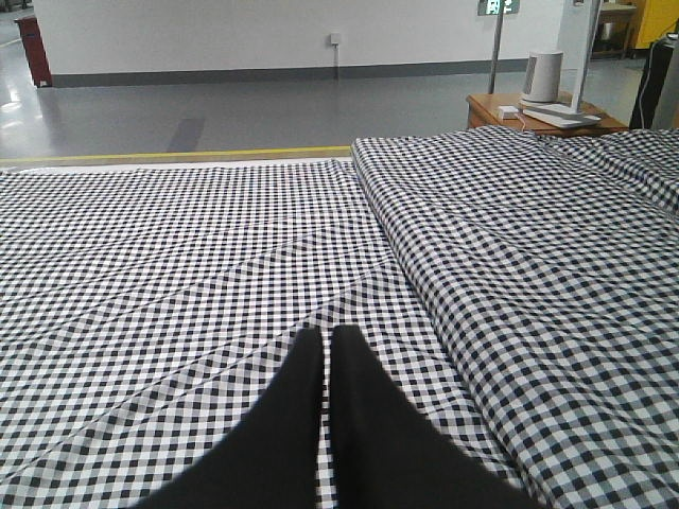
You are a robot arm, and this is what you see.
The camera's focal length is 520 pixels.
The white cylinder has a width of 0.11 m.
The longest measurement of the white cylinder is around 0.17 m.
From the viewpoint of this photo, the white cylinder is 1.90 m away.
